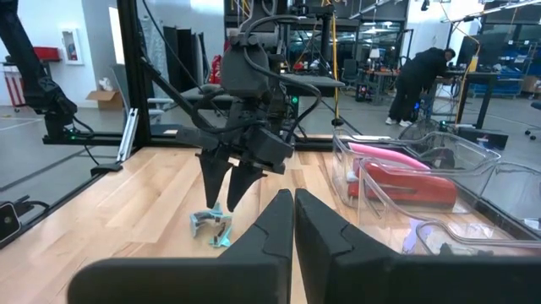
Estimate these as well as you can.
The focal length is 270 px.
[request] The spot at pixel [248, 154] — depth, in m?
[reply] 0.395 meters
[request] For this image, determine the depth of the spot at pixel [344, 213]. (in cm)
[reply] 46.7 centimeters
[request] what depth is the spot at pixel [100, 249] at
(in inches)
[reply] 14.3 inches
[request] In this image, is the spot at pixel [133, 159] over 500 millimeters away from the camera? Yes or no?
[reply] yes
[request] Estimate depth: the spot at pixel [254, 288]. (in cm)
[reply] 3.5 centimeters
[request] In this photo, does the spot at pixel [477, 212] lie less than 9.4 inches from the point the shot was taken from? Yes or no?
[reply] no
